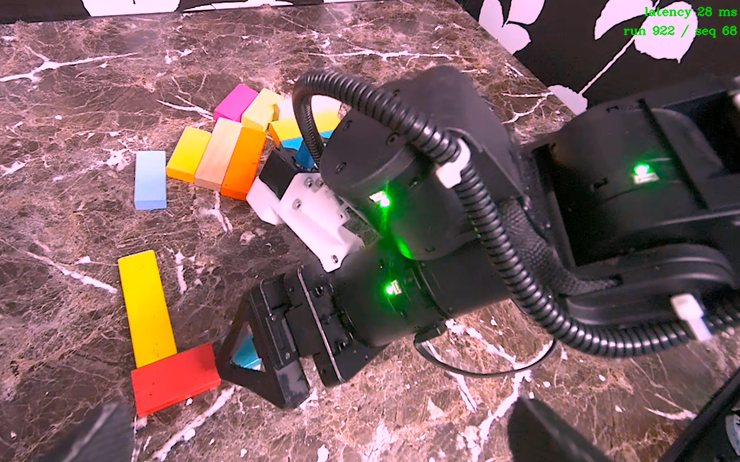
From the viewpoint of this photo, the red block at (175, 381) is 28.1 centimeters away.
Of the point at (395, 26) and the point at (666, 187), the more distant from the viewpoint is the point at (395, 26).
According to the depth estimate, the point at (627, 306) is 16.2 centimeters from the camera.
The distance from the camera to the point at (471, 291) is 20.8 centimeters.
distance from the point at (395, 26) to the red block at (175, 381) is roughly 64.0 centimeters
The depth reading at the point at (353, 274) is 23.6 centimeters.
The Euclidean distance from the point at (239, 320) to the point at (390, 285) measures 9.8 centimeters.
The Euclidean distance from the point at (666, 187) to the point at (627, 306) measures 4.4 centimeters.
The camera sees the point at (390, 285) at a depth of 22.2 centimeters.
